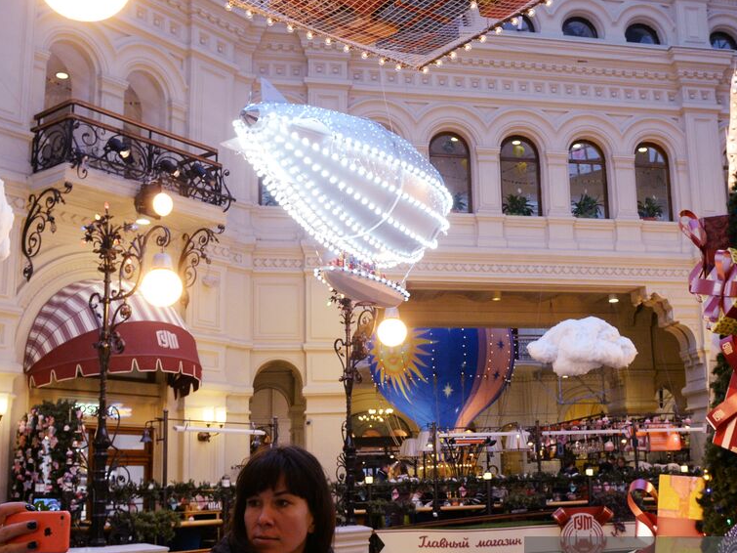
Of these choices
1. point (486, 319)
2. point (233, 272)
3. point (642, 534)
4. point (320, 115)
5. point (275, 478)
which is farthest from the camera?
point (486, 319)

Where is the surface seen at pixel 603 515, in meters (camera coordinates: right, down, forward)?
(3.12, 3.18, 11.43)

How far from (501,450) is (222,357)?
6.48 metres

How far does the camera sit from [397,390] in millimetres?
17321

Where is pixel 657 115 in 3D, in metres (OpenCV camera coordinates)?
(6.28, -3.50, 18.75)

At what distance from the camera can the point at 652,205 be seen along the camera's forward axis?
18.5 meters

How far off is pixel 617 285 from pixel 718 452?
44.0ft

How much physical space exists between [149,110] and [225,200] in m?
2.40

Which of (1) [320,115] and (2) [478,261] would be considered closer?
(1) [320,115]

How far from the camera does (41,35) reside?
13815 mm

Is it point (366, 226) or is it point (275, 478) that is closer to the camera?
point (275, 478)

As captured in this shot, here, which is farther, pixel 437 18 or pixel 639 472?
pixel 639 472

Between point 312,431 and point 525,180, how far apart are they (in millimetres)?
6916

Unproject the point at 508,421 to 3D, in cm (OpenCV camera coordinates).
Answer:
(384, 399, 2397)

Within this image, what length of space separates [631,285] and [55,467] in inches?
444

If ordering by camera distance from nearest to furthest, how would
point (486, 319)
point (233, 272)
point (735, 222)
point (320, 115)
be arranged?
1. point (735, 222)
2. point (320, 115)
3. point (233, 272)
4. point (486, 319)

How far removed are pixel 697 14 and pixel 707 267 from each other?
16375 millimetres

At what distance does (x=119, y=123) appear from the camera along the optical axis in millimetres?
15131

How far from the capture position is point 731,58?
61.6ft

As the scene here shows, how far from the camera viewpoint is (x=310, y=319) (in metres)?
16.2

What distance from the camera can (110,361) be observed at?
11918mm

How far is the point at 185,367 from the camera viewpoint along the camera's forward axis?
12.7 m

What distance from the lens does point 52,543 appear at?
5.81ft
